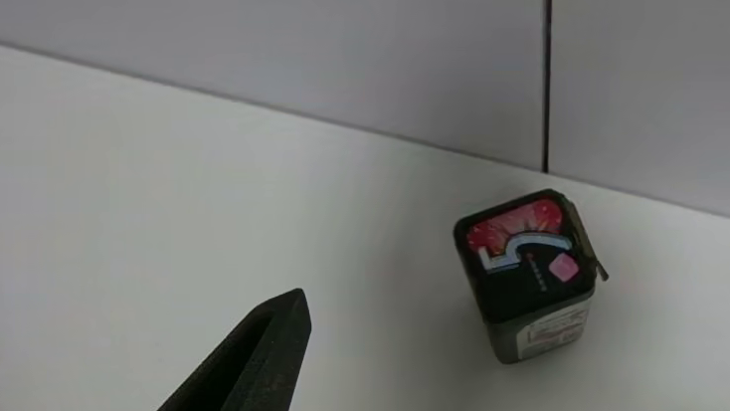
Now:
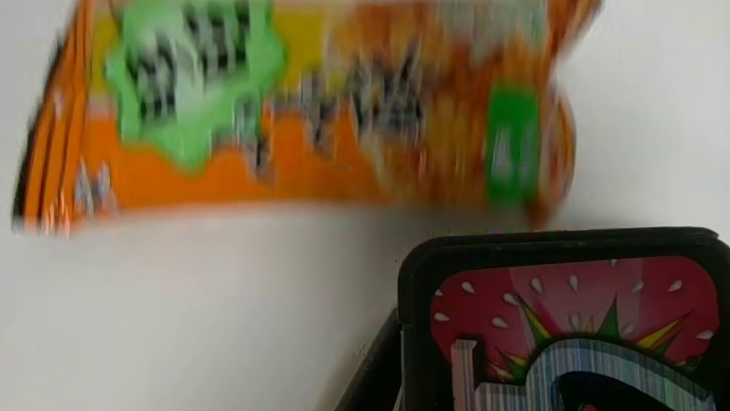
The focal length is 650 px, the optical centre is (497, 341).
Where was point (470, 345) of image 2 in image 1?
moved
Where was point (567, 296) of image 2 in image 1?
moved
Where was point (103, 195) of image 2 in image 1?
out of view
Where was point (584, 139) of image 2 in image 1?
out of view
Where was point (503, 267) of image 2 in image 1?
moved
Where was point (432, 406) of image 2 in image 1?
moved
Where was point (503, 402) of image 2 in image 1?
moved
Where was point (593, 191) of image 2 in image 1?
out of view
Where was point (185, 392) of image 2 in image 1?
out of view
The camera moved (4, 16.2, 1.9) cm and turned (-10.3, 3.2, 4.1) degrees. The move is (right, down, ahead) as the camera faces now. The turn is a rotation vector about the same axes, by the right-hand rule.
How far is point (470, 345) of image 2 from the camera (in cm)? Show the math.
Same point in image 1: it moved, so can't triangulate
Depth ≈ 9.2 cm
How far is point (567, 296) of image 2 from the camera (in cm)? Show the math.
Same point in image 1: it moved, so can't triangulate
Depth ≈ 9.1 cm
